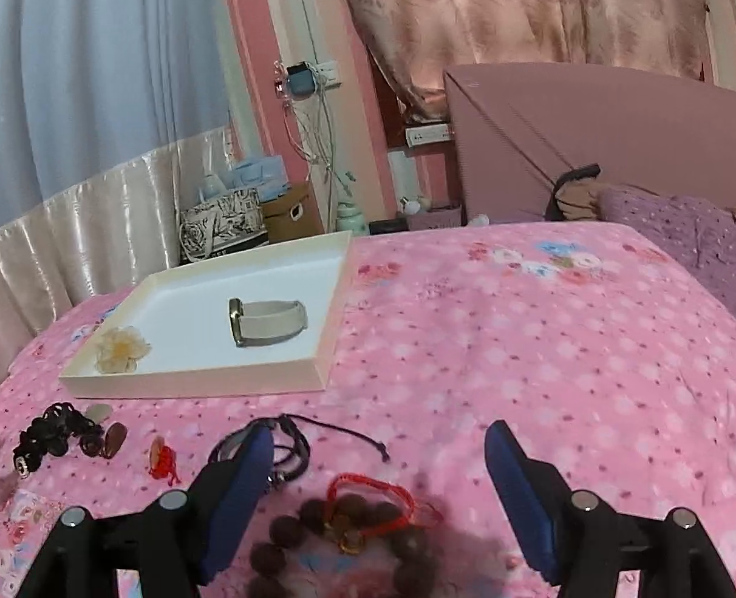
point 456,189 distance from lens: 128 centimetres
point 458,81 camera distance: 102 centimetres
additional distance point 616,62 beyond point 77,398: 60 centimetres
